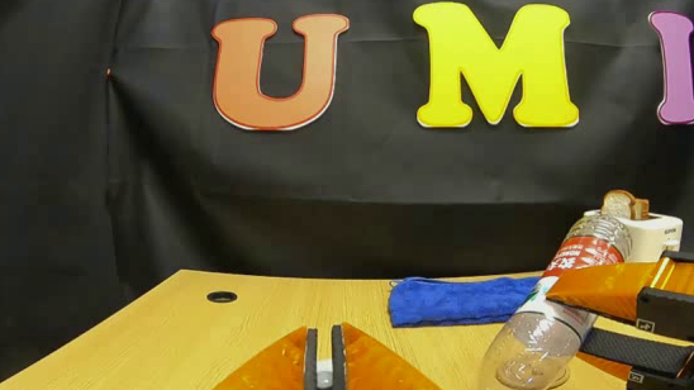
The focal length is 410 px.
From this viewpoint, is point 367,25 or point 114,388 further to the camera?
point 367,25

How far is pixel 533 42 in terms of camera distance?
2.364 feet

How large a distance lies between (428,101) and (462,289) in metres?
0.405

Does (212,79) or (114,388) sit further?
(212,79)

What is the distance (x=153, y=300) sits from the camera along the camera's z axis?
0.617 m

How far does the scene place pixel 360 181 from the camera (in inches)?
30.69

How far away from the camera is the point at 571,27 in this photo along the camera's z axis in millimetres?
703

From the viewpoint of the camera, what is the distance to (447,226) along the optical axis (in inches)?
30.13

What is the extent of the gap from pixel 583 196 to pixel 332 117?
547 mm

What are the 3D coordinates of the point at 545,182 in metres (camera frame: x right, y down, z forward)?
(0.392, -0.020, 0.733)

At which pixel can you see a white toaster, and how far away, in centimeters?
[641,228], 52.8 centimeters

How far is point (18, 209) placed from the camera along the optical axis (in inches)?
23.64

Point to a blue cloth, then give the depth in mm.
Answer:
(464, 298), 634 mm

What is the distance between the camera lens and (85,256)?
754 mm

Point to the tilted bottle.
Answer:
[533, 338]

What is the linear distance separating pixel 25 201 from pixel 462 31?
972 millimetres

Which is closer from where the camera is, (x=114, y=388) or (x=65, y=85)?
(x=114, y=388)

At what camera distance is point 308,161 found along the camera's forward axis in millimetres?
794

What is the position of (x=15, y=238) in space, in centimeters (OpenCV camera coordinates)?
(-64.4, 11.5, 59.5)

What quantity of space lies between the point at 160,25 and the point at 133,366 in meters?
0.830
